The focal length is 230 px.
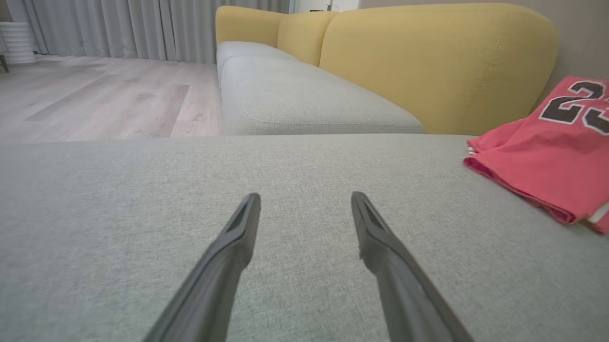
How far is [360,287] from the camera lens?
0.14 meters

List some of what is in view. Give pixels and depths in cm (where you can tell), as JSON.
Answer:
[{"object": "yellow sofa backrest", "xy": [428, 62], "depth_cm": 71.6}, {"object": "garment", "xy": [547, 156]}]

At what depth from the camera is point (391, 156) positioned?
31.1cm

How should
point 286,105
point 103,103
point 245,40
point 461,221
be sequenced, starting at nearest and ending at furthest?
1. point 461,221
2. point 286,105
3. point 103,103
4. point 245,40

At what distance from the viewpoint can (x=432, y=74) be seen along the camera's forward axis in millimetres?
701

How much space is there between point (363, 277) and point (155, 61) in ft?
11.48

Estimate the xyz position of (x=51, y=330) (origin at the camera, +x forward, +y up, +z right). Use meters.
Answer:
(0.103, -0.073, -0.122)

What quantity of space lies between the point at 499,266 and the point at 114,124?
5.023 ft

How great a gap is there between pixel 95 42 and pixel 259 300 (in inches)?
149.30

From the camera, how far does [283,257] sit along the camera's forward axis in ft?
0.51

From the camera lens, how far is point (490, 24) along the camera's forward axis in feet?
1.83

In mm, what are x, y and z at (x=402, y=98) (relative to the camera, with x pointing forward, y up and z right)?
(817, 293, 349)

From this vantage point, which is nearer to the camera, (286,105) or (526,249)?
(526,249)

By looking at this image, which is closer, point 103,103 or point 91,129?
point 91,129

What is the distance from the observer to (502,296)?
15.2cm

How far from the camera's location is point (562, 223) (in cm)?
23.2

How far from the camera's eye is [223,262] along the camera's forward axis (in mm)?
69

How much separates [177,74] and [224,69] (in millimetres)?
1422
